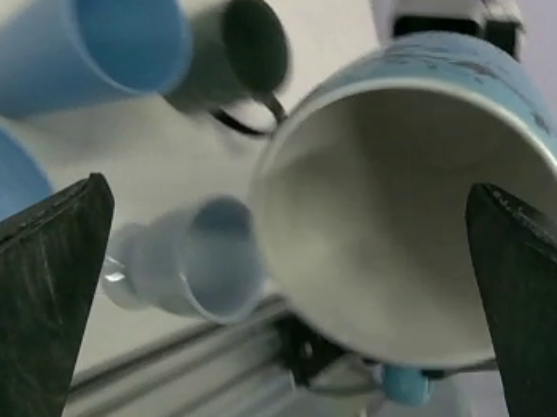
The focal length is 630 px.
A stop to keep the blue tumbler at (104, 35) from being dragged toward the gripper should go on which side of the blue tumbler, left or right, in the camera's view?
right
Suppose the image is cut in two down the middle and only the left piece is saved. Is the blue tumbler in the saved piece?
yes
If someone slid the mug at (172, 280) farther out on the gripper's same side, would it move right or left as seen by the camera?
left
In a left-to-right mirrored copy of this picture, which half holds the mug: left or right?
right
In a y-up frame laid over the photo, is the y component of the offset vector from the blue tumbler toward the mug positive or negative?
negative
